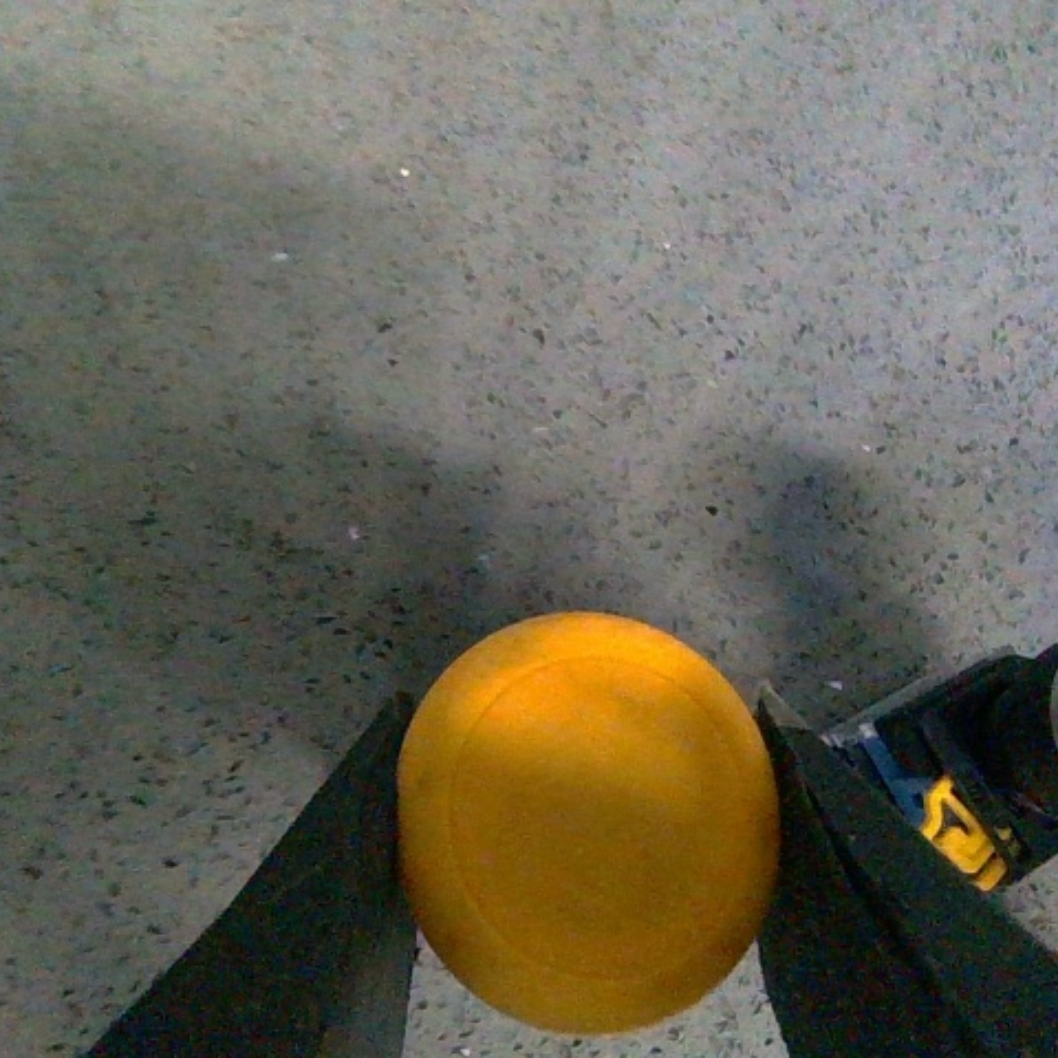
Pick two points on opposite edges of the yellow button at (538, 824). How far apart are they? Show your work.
Actual span ≈ 3.6 cm
Opposite edges: (400, 824), (779, 824)
Span in pixels = 779 - 400 = 379 px
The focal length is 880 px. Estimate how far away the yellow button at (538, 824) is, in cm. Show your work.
Distance = focal length · actual span / span in pixels = 880 · 3.6 / 379 = 8.4 cm
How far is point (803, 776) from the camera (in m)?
0.085
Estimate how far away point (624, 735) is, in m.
0.085
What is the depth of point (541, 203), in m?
0.216
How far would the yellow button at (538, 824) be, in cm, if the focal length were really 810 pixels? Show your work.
Distance = focal length · actual span / span in pixels = 810 · 3.6 / 379 = 7.7 cm
